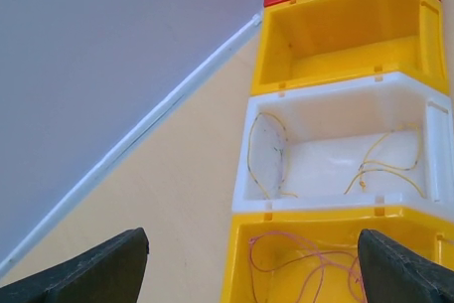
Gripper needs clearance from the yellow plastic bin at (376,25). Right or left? left
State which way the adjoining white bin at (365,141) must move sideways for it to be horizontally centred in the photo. left
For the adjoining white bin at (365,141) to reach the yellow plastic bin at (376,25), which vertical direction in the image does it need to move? up
